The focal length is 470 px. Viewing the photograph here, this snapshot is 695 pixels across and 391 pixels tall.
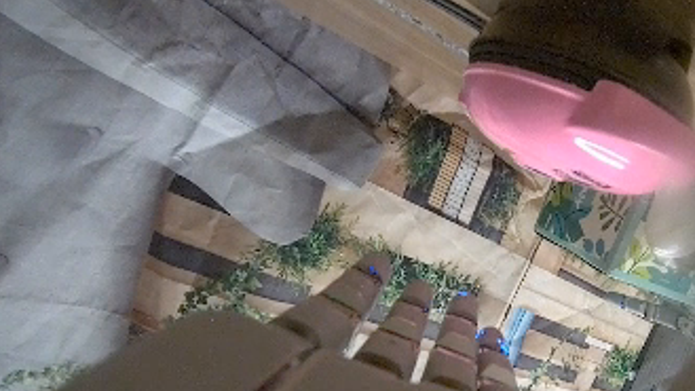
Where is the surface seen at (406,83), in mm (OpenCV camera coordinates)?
(90, -146, 701)

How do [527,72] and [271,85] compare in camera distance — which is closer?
[527,72]

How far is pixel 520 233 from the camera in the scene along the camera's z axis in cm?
79.7

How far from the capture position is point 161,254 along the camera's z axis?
0.679 meters

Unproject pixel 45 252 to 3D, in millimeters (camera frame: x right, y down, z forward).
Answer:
(-319, 67, 644)

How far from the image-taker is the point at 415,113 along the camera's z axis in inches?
27.91

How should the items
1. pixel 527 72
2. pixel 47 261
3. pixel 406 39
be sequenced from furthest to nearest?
pixel 47 261
pixel 406 39
pixel 527 72

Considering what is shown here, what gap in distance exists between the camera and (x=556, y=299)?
853 millimetres

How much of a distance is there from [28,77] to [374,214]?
0.379 m

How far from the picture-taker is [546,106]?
0.188 m

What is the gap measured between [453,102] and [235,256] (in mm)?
369

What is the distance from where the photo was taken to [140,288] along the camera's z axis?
684mm

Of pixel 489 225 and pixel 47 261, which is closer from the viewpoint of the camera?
pixel 47 261

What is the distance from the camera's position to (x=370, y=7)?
1.446 ft

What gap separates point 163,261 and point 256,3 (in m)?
0.313

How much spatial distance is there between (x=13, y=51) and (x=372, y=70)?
360 millimetres

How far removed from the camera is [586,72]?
176 mm

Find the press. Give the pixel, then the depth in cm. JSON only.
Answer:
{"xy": [581, 119], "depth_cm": 17.3}
